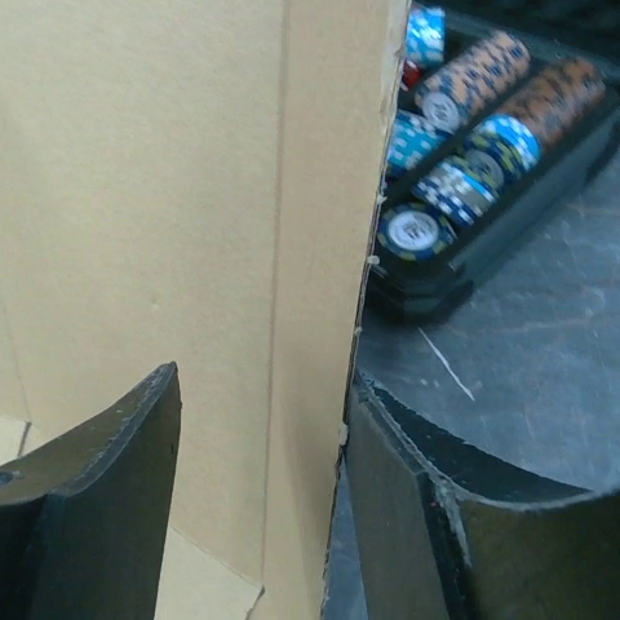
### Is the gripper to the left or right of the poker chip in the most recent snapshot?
Left.

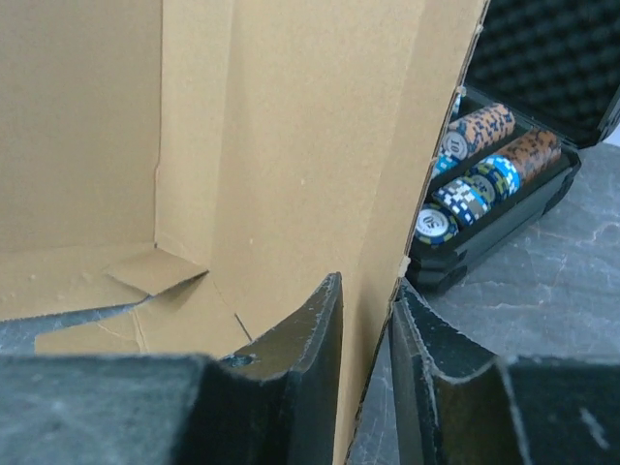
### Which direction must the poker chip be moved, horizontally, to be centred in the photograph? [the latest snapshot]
Left.

